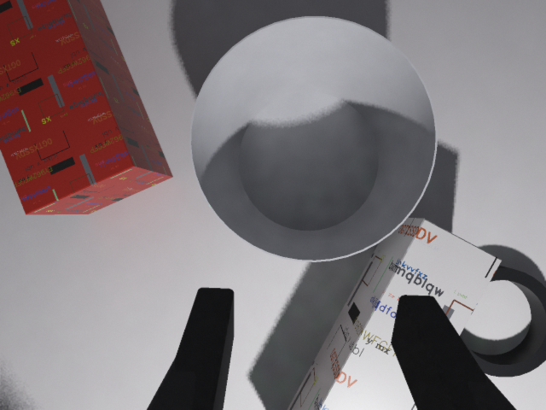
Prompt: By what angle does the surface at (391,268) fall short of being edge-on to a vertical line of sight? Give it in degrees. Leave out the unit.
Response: 0

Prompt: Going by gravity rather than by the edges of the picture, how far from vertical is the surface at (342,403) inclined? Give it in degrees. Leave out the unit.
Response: 90

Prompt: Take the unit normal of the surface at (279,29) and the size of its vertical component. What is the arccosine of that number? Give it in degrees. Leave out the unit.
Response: 88

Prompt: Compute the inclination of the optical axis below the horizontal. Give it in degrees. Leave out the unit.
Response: 86

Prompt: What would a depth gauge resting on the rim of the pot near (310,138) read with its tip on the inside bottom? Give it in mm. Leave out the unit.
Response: 118

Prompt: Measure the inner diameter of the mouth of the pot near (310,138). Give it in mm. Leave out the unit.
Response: 168

